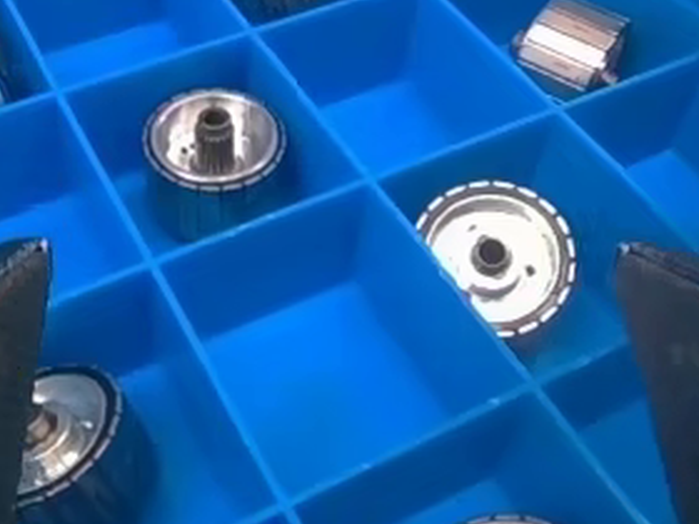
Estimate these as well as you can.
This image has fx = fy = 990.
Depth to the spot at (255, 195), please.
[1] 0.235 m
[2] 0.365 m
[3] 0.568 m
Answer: [1] 0.235 m
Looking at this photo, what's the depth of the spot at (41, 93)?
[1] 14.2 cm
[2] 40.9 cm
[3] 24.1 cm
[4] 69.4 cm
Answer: [3] 24.1 cm
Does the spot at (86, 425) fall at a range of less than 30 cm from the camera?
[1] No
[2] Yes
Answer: [2] Yes
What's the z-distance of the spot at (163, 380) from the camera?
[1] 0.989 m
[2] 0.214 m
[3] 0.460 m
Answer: [2] 0.214 m
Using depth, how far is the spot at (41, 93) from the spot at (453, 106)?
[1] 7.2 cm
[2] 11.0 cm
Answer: [2] 11.0 cm
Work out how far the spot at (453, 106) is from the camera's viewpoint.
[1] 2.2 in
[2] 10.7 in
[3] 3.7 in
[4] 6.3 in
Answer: [2] 10.7 in
